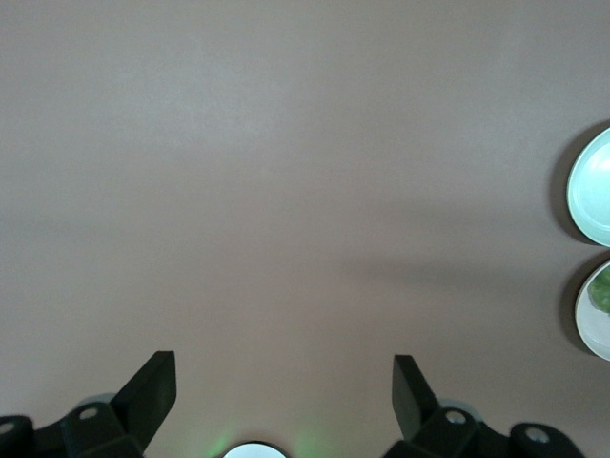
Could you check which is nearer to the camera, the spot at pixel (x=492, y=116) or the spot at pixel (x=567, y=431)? The spot at pixel (x=492, y=116).
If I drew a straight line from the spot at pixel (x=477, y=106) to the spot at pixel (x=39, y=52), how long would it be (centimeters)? About 67.6 centimetres.
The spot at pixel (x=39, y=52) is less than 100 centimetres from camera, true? Yes.
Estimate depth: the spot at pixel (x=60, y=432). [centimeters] About 10.2 centimetres.
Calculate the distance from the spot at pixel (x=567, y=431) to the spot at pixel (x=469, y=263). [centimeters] About 37.4 centimetres.
